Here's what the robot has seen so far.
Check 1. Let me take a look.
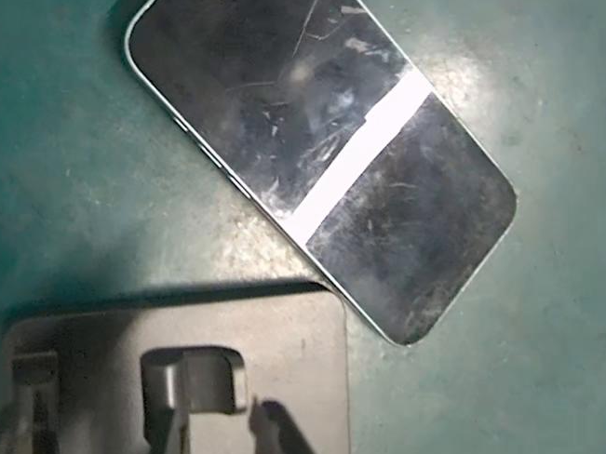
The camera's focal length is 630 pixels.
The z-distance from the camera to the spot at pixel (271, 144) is 21.4 centimeters.
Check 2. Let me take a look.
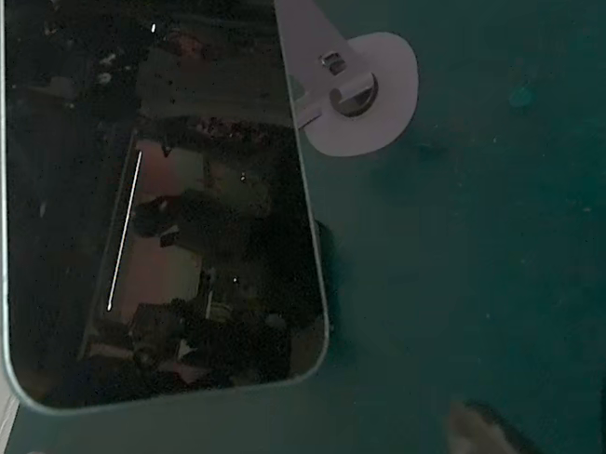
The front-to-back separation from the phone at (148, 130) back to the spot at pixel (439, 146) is 26.4 centimeters.
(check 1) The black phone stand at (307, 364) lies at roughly 23.3 centimeters from the camera.
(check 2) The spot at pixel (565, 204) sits 35.0 centimeters from the camera.
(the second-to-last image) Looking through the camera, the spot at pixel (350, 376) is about 24.8 centimeters away.
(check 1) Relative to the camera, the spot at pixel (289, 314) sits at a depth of 22.7 centimeters.
